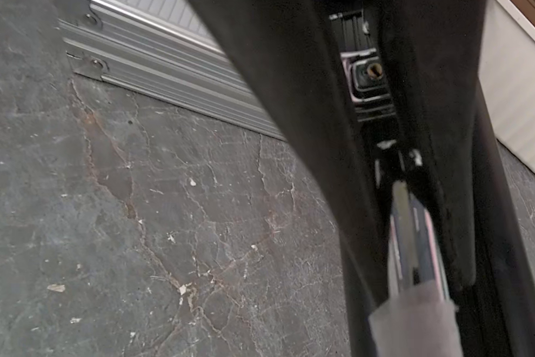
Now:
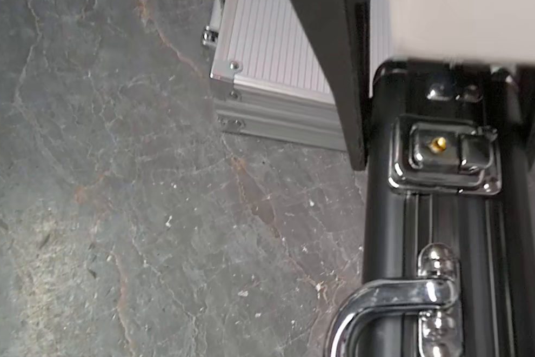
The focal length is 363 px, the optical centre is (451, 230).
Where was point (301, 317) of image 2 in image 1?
[148, 328]
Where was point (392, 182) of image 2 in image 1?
moved
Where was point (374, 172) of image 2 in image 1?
moved
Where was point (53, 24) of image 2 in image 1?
out of view
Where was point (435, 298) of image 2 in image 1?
moved
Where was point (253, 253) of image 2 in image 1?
[87, 235]
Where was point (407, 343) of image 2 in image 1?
moved
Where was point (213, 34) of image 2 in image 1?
out of view
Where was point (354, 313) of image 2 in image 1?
moved
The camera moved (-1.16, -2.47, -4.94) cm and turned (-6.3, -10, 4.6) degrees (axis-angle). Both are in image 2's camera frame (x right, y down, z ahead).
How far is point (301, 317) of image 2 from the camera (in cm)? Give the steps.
In image 1: (148, 328)
Lens distortion: small, but non-square pixels can throw off triangulation
Depth by eye ≈ 29.1 cm
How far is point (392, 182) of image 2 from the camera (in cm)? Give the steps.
In image 1: it moved, so can't triangulate
Depth by eye ≈ 12.6 cm
